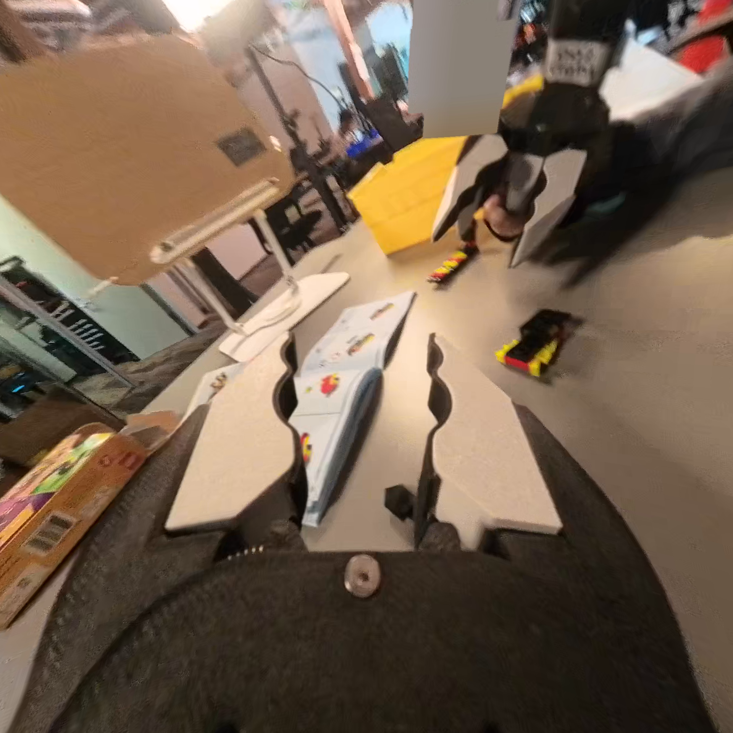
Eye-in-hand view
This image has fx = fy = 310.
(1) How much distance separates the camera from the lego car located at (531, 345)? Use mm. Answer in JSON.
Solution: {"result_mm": 202}
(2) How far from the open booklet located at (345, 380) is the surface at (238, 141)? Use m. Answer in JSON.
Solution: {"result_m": 0.442}
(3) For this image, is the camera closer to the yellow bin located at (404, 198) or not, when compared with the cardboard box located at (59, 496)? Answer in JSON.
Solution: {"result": false}
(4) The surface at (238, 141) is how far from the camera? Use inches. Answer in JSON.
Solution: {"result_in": 18.1}
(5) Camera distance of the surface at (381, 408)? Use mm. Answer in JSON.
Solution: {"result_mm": 242}
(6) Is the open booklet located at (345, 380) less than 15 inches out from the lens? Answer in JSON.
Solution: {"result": true}
